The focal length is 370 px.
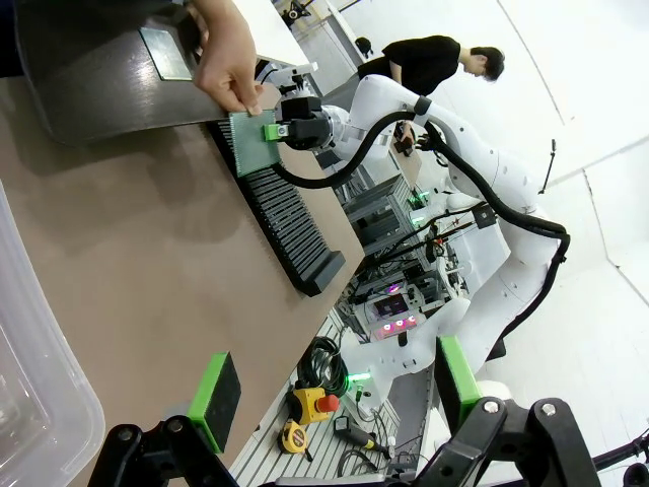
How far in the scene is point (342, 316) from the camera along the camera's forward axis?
282.6 cm

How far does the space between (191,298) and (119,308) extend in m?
0.119

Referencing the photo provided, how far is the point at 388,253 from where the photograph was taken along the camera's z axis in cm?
269.8

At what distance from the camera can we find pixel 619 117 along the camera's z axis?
3008 mm

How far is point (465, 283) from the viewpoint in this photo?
8.992 ft

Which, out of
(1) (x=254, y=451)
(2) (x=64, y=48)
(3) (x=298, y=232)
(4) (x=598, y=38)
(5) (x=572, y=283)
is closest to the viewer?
(2) (x=64, y=48)

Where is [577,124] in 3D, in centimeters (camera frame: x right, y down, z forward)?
(284.2, -139.7, 327.5)

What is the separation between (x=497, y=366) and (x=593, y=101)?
319.7cm

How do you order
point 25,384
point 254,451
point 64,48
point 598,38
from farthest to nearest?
point 598,38
point 254,451
point 64,48
point 25,384

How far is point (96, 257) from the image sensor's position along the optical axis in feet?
1.243

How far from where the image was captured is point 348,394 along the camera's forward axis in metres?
0.928

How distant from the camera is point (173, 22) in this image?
61.9 centimetres

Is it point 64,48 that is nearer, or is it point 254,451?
point 64,48

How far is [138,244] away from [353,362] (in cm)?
69.0

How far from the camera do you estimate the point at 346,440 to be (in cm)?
88.7

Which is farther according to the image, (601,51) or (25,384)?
(601,51)

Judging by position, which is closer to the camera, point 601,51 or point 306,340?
point 306,340

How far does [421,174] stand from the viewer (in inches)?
125.68

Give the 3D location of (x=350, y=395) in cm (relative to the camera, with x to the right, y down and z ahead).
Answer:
(7.0, 39.0, 92.8)

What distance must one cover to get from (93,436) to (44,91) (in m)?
0.398

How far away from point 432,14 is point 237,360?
13.660ft

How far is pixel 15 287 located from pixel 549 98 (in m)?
4.455

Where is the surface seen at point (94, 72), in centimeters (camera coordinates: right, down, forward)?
(-33.0, -25.3, 41.3)
